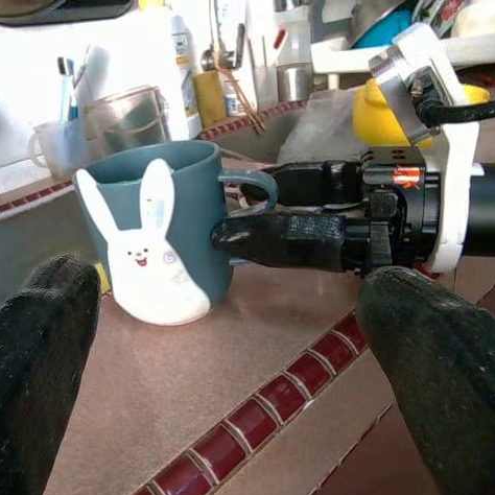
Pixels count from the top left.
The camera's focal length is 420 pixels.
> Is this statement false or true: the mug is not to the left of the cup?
true
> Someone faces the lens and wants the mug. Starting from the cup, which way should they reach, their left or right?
left
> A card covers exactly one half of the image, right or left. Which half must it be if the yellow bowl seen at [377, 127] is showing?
left
